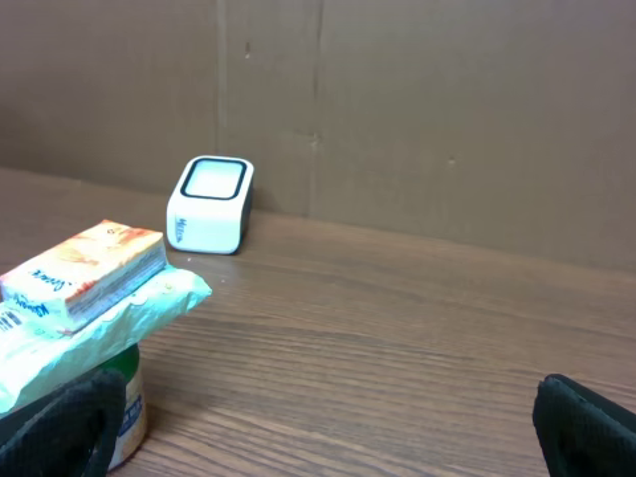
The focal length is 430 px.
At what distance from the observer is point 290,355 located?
14.67 inches

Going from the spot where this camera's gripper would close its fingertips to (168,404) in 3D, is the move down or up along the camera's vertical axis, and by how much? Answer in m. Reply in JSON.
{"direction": "down", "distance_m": 0.087}

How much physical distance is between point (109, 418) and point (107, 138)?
2.294 feet

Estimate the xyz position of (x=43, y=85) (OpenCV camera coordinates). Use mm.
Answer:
(-437, -244, 692)

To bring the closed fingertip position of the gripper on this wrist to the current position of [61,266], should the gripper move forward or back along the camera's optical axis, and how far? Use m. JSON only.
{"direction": "forward", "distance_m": 0.142}

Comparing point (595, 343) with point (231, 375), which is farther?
point (595, 343)

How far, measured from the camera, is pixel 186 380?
0.339 m

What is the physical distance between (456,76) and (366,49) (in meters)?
0.117

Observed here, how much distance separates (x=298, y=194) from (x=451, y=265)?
243 mm

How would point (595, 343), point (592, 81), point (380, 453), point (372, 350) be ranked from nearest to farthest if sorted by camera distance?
point (380, 453) → point (372, 350) → point (595, 343) → point (592, 81)

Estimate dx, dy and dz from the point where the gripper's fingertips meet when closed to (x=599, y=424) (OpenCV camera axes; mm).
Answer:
(45, -3, -24)

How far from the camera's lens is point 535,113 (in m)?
0.515

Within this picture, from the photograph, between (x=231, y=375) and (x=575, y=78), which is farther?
(x=575, y=78)

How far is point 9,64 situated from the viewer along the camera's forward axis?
69.5cm

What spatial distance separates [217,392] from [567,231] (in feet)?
1.586

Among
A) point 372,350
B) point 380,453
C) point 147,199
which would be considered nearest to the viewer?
point 380,453

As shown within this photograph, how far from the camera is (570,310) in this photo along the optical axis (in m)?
0.463

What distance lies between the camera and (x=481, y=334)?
416mm

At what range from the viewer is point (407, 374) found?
0.360 meters

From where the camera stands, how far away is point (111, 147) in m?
0.701

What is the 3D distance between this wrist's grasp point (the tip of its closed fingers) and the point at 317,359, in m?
0.283

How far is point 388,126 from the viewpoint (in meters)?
0.568

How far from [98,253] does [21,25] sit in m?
0.622

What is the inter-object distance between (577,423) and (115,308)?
229 mm

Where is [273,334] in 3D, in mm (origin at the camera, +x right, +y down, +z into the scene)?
(-40, 88, 397)

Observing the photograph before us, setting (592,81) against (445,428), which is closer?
(445,428)

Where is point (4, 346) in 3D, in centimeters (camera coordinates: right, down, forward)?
(-15.5, 5.4, 21.7)
